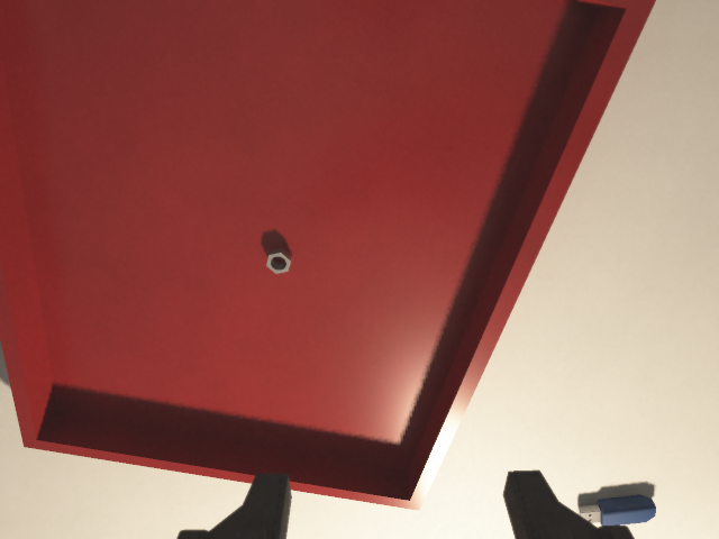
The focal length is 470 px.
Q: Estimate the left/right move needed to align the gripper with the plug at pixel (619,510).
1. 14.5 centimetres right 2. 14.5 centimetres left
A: 1. 14.5 centimetres right
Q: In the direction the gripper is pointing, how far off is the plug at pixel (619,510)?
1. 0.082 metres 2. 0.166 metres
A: 1. 0.082 metres
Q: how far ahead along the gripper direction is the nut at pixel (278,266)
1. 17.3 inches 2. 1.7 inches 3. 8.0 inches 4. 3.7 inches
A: 4. 3.7 inches
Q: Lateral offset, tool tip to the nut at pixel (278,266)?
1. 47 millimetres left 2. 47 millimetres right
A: 1. 47 millimetres left
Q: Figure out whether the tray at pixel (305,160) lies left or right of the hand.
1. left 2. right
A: 1. left
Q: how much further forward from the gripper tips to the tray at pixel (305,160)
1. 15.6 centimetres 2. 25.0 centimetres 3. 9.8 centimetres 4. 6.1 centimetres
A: 3. 9.8 centimetres
